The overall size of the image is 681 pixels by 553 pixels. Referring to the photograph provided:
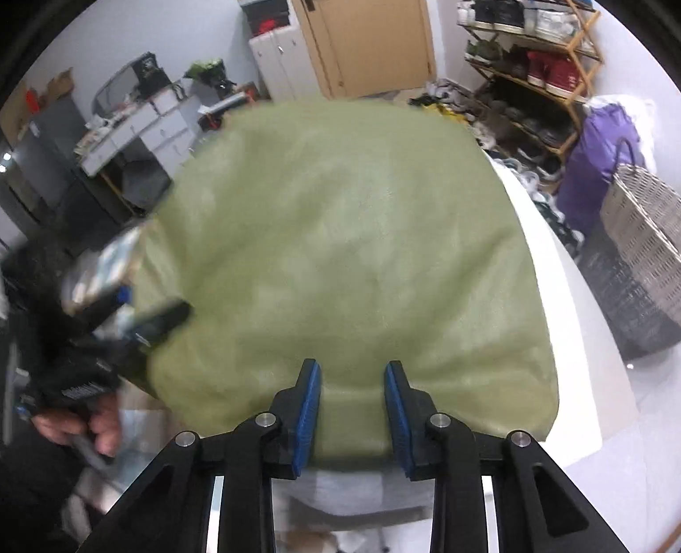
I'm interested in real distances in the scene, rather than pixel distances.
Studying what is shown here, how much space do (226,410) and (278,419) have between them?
60 mm

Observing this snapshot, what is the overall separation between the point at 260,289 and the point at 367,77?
2.11 metres

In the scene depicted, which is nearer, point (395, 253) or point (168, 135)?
point (395, 253)

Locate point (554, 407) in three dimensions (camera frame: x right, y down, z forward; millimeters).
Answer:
(117, 70, 101)

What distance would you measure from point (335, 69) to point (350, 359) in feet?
6.80

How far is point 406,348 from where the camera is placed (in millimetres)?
123

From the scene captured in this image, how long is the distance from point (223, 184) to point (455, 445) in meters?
0.17

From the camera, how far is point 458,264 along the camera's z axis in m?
0.14

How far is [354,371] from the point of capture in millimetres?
123

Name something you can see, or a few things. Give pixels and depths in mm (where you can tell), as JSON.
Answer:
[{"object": "wicker basket", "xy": [653, 246]}, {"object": "jacket", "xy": [344, 237], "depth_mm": 143}, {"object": "purple bag", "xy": [605, 157]}]

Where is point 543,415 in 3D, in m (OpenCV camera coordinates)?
(0.108, 0.072, 0.100)

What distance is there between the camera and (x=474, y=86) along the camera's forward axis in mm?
1321

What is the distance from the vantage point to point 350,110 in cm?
18.9

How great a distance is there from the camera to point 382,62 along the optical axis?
1.53m

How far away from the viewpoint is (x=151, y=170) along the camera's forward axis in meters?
1.56

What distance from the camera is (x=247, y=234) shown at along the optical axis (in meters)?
0.14

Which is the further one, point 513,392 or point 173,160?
point 173,160

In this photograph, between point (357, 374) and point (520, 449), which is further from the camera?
point (357, 374)
